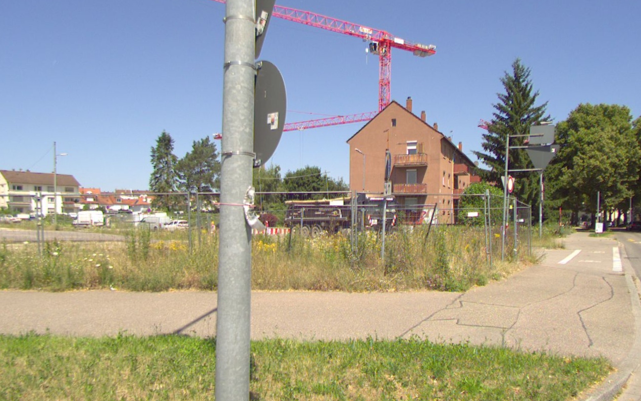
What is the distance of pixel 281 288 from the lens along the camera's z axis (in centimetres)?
977

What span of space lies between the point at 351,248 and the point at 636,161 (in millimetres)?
64461

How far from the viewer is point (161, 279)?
9.50m

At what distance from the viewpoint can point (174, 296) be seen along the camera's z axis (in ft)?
29.0

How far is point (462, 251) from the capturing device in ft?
39.8

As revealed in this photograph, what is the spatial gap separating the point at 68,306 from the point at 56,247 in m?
4.28

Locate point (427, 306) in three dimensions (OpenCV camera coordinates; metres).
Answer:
(1.77, 1.70, 8.41)

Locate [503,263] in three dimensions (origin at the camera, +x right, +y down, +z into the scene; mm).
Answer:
(4674, 1576, 13111)

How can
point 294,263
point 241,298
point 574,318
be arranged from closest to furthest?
point 574,318
point 241,298
point 294,263

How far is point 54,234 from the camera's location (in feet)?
40.6

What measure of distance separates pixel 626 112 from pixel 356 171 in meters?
45.7

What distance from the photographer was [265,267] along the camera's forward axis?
32.9 ft

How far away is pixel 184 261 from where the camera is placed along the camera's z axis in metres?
10.1

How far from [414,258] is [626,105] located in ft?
255

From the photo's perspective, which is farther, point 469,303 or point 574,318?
point 469,303

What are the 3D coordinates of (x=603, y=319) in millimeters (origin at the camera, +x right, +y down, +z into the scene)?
(4324, 1767, 7870)

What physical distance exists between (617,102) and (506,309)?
7830cm

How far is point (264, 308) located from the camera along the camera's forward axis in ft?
26.2

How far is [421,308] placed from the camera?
27.1 feet

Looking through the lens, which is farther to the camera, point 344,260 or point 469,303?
point 344,260

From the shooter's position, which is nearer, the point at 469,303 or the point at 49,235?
the point at 469,303

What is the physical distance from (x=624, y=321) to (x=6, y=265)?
11171 millimetres

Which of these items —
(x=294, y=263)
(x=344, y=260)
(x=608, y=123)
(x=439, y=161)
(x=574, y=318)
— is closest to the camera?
(x=574, y=318)
